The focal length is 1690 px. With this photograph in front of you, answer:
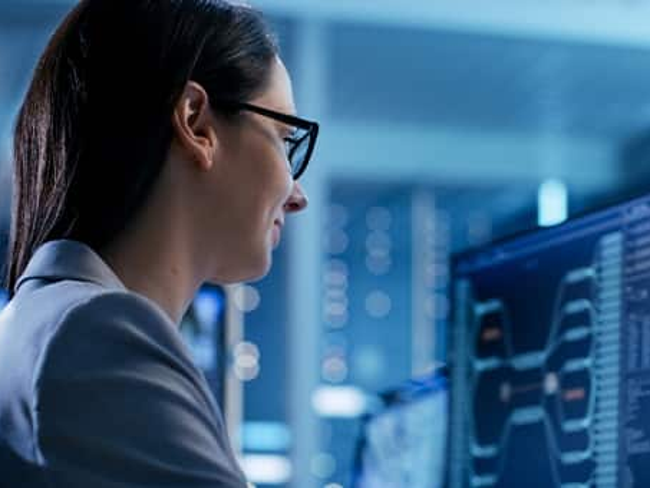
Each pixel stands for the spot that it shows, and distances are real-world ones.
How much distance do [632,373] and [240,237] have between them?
21.6 inches

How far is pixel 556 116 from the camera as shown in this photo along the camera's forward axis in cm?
543

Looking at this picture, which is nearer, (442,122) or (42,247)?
(42,247)

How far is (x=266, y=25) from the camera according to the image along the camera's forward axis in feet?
3.96

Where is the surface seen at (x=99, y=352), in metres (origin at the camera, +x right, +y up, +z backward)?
(-0.12, -0.06, -0.94)

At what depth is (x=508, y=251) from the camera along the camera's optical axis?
184 centimetres

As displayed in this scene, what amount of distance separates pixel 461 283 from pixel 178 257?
2.81ft

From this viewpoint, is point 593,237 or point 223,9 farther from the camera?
point 593,237

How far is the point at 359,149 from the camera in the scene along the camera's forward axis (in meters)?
5.42

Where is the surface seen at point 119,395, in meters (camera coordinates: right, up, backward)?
(-0.11, -0.08, -0.93)

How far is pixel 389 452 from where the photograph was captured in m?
2.67

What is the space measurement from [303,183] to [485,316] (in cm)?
226

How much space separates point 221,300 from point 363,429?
33 centimetres

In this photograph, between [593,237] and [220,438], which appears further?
[593,237]

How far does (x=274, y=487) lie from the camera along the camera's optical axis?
4057 millimetres

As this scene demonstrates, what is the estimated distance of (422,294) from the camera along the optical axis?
5.47m

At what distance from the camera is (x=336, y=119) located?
5252mm

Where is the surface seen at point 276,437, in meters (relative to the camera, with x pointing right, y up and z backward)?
(-0.12, -0.46, -4.08)

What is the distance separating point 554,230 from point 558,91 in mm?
3478

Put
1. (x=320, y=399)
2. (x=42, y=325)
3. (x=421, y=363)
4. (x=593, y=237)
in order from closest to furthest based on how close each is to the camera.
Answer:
(x=42, y=325) < (x=593, y=237) < (x=320, y=399) < (x=421, y=363)

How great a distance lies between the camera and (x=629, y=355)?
1582 mm

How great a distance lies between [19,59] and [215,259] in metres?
3.65

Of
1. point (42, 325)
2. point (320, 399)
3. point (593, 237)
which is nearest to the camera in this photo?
point (42, 325)
